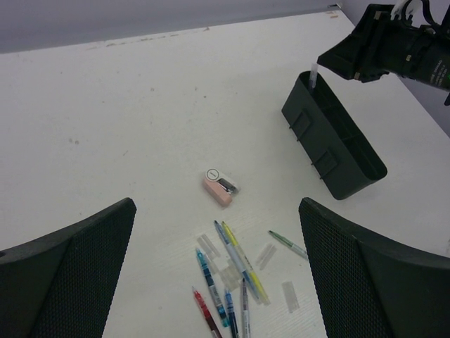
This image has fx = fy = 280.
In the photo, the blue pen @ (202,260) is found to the left of the gripper.
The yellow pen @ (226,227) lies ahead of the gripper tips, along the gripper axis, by 0.155 meters.
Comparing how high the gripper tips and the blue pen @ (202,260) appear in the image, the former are higher.
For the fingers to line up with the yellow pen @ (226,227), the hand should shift 0.004 meters right.
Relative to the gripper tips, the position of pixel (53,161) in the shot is higher.
